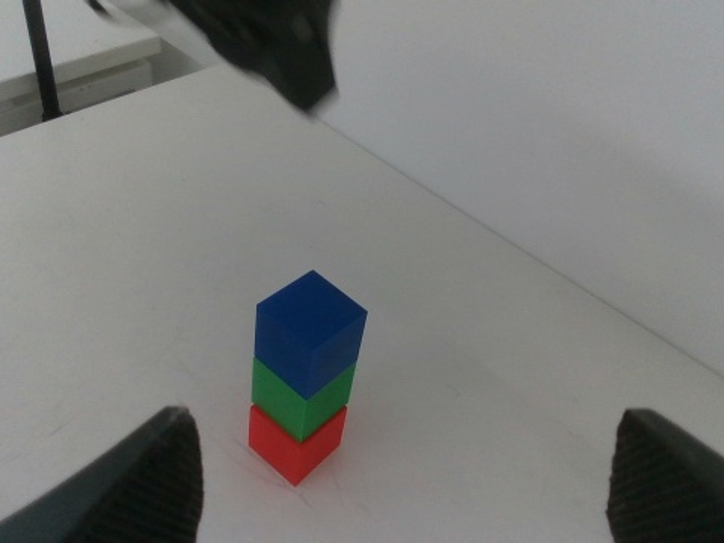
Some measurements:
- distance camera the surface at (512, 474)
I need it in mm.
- 539 mm
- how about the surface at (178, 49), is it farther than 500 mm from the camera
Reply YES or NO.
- YES
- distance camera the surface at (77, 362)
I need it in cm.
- 54.5 cm
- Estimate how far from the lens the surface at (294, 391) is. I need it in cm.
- 43.4 cm
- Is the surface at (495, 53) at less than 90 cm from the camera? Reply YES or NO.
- YES
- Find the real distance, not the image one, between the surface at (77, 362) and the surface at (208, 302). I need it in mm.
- 121 mm
